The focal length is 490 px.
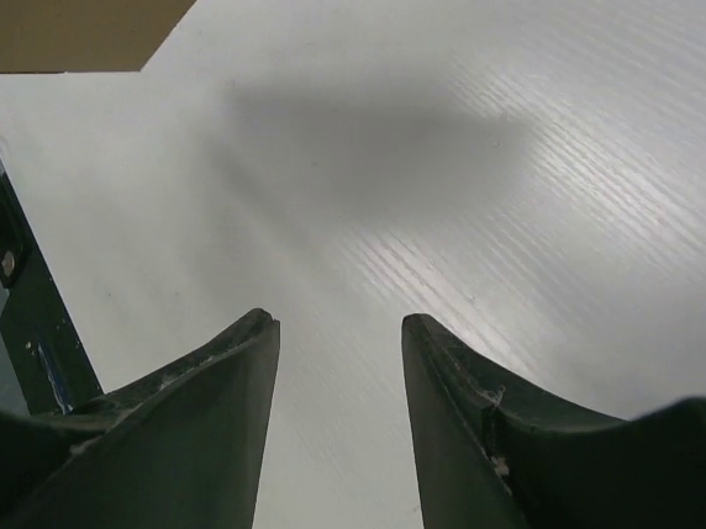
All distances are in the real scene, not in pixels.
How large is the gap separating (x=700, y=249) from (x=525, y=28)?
0.421 feet

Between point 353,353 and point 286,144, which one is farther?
point 286,144

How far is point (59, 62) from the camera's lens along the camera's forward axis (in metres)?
0.210

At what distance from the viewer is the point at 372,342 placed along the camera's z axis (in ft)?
0.912

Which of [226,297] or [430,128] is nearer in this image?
[430,128]

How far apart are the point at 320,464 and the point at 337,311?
95 mm

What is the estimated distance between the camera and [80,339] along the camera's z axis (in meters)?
0.471

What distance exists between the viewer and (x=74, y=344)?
18.73 inches

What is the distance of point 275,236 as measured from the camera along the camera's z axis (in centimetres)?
32.3

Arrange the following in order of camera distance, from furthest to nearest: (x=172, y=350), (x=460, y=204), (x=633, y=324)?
(x=172, y=350), (x=460, y=204), (x=633, y=324)

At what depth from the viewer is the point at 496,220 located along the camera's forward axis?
0.785 feet

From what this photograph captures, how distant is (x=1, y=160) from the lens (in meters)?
0.600

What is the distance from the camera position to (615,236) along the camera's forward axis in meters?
0.210

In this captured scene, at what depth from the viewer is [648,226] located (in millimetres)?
202

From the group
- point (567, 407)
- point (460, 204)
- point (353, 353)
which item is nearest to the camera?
point (567, 407)

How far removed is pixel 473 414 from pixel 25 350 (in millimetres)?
606

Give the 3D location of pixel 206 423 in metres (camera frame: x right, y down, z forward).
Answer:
(-0.024, 0.026, 0.078)

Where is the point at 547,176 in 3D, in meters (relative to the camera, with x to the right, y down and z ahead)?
(0.091, -0.041, 0.226)

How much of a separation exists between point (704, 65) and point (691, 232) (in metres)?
0.067

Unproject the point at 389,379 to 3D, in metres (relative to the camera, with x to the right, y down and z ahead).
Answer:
(0.020, 0.064, 0.271)

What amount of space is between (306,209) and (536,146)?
142mm

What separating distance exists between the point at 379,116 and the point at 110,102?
307mm

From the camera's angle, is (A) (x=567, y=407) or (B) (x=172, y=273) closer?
(A) (x=567, y=407)
